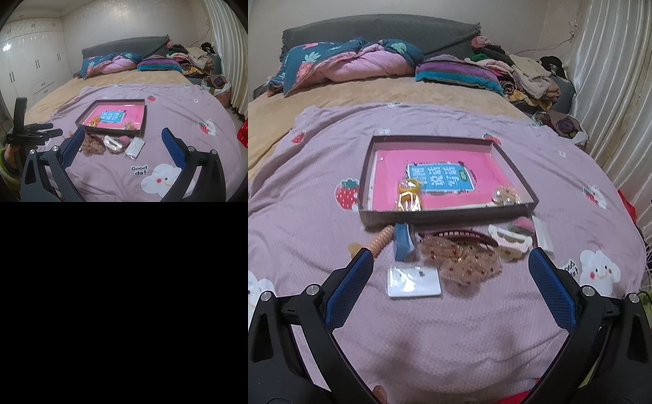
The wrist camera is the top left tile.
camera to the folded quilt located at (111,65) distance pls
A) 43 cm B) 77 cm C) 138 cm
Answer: C) 138 cm
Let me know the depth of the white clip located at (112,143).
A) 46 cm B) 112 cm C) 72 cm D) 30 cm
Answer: D) 30 cm
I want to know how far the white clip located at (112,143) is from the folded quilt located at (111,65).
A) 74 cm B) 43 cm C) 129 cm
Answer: C) 129 cm
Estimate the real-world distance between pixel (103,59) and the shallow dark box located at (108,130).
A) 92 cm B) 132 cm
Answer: B) 132 cm
